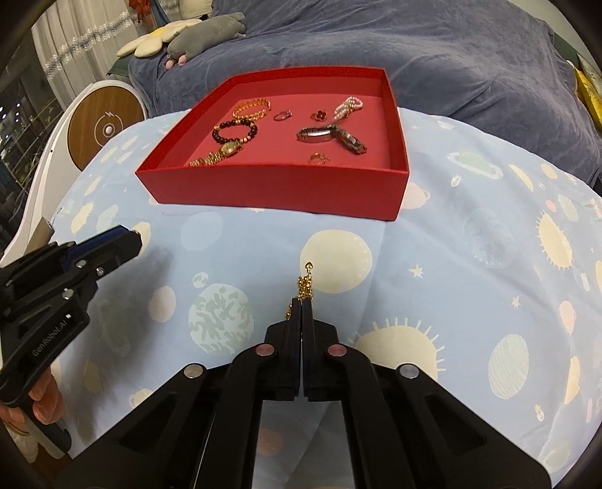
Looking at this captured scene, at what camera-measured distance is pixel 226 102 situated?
30.2cm

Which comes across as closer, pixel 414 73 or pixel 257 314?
pixel 257 314

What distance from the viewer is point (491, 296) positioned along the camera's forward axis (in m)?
0.125

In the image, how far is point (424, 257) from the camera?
0.494 feet

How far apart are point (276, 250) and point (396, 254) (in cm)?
8.7

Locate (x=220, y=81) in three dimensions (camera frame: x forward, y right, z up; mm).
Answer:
(704, -316, 642)

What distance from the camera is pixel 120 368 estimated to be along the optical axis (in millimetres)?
129

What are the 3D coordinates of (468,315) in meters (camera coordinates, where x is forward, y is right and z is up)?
(0.123, 0.115, -0.048)

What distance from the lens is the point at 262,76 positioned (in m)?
0.289

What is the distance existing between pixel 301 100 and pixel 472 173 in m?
0.250

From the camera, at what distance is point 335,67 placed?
0.258 meters

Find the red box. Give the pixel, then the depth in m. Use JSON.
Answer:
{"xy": [271, 186], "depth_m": 0.166}

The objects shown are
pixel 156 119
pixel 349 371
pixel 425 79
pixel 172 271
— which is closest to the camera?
pixel 349 371

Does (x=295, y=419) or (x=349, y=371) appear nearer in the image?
(x=349, y=371)

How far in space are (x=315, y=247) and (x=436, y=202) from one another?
0.366ft

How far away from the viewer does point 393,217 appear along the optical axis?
16.4 centimetres

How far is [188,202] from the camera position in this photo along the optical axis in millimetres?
208

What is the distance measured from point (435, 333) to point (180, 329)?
17.7 cm

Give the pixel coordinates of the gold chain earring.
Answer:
[305,284]
